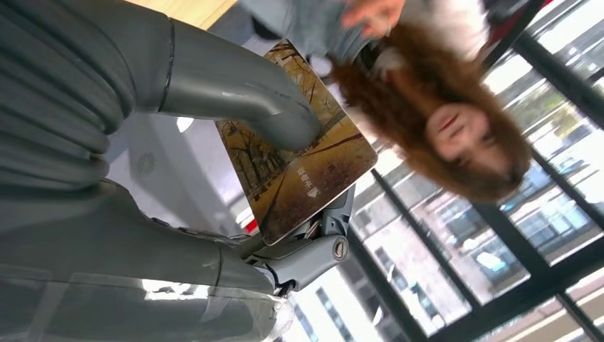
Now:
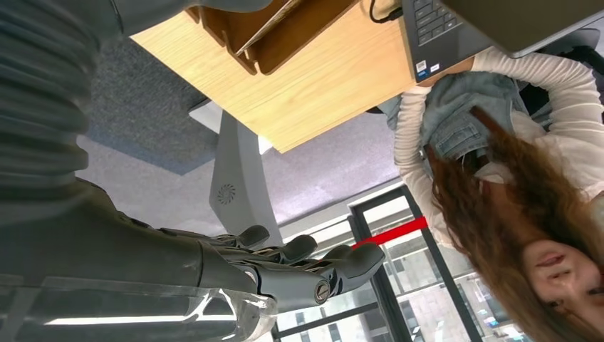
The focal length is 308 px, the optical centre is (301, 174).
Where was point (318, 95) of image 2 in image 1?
out of view
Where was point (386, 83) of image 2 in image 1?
out of view
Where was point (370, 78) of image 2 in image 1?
out of view
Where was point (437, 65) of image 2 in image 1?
out of view
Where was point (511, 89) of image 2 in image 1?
out of view
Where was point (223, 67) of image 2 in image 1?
out of view
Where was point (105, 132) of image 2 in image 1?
out of view
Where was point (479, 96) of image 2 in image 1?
out of view
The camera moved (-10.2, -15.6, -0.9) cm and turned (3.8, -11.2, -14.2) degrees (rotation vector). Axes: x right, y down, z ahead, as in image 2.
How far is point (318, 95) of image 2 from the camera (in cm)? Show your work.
In image 1: out of view, so can't triangulate
Depth ~ 54.5 cm
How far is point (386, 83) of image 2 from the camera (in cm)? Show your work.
In image 1: out of view, so can't triangulate
Depth ~ 57.0 cm
